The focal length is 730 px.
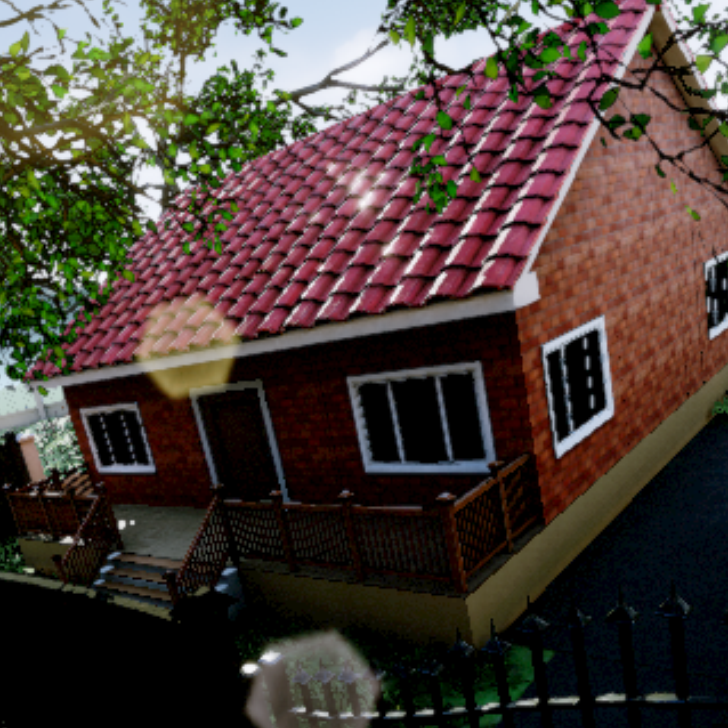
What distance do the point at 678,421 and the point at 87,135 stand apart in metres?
11.0

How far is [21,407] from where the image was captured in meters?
61.5

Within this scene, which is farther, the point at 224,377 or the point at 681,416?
the point at 681,416

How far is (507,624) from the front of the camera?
27.2ft

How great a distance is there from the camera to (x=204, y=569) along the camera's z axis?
9.89m

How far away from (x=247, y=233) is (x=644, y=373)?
6943 millimetres

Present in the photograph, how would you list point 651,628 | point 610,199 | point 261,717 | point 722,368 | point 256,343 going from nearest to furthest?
point 261,717 < point 651,628 < point 256,343 < point 610,199 < point 722,368

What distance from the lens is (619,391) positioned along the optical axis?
37.3 feet

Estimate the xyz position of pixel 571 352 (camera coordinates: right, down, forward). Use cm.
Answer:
(258, -6, 1016)

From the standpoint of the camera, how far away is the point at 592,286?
1074 centimetres

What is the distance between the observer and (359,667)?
788cm

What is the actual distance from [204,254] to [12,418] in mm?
33289

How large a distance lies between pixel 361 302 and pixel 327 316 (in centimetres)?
49

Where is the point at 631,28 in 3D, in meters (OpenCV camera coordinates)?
(3.43, -4.34, 11.57)

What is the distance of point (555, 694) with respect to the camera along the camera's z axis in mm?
6895

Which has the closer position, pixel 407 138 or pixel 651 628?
pixel 651 628

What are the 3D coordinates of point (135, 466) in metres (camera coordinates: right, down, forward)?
(-4.54, 2.02, 13.91)

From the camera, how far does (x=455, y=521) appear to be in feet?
25.1

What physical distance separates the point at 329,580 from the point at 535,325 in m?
3.89

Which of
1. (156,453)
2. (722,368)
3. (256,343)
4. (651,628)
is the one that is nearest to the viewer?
(651,628)

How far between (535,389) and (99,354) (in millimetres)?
7837

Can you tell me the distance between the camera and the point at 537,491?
30.1ft

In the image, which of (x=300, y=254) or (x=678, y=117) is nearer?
(x=300, y=254)
